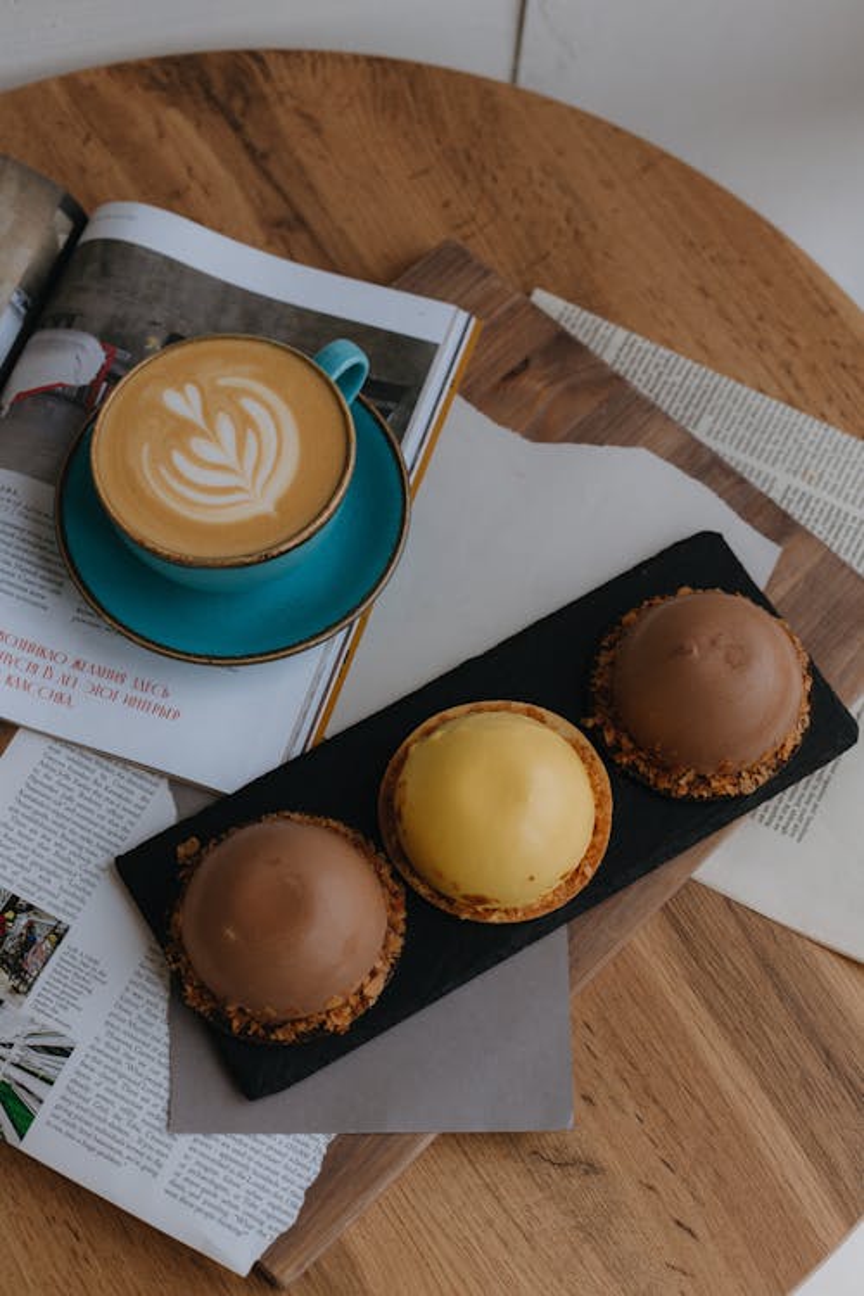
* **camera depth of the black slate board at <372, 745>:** 0.774 meters
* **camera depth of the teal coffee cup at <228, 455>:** 0.739 meters
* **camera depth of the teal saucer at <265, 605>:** 0.768 meters
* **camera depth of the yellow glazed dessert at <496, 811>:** 0.723 meters
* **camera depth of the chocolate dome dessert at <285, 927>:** 0.700 meters
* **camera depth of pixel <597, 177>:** 0.870 meters
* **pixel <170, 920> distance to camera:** 0.748 meters
